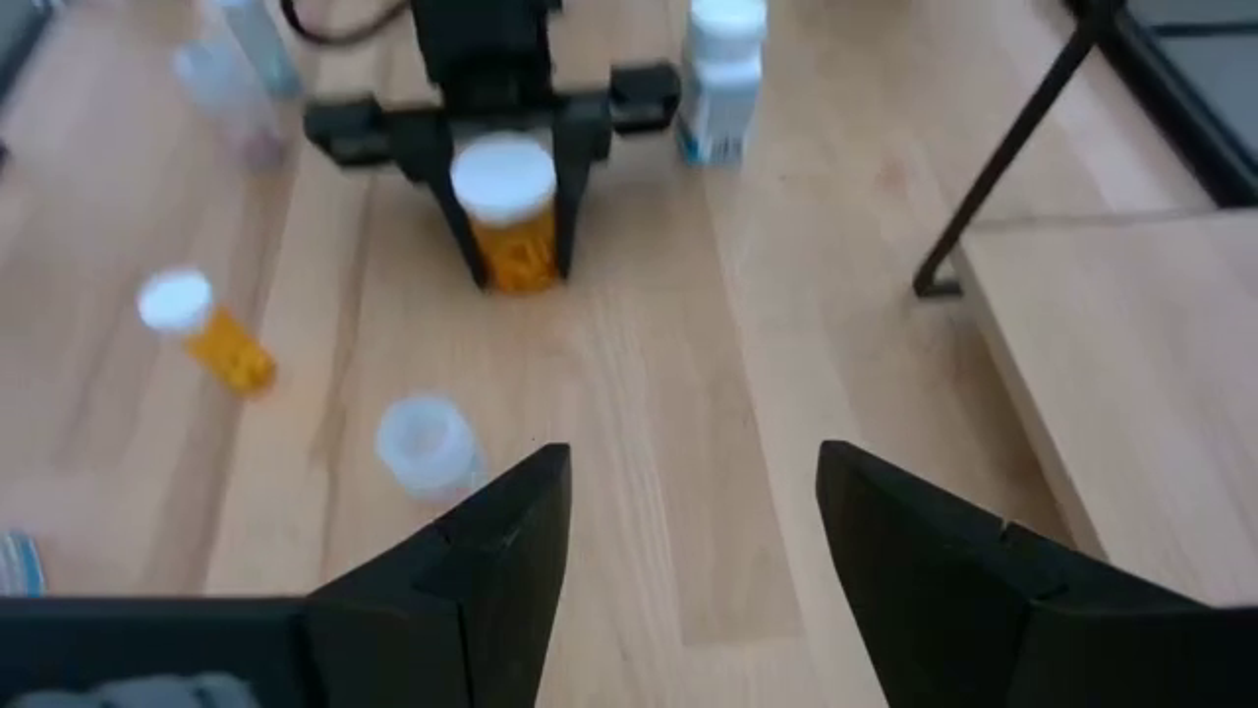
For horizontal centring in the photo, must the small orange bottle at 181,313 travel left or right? Right.
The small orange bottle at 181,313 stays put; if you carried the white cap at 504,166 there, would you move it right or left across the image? Left.
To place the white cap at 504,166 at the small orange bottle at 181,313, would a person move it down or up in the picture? Down.
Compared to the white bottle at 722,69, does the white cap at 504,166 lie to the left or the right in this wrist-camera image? Left.
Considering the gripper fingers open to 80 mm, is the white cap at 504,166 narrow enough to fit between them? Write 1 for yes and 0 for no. 1
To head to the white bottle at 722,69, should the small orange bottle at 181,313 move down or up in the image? Up.
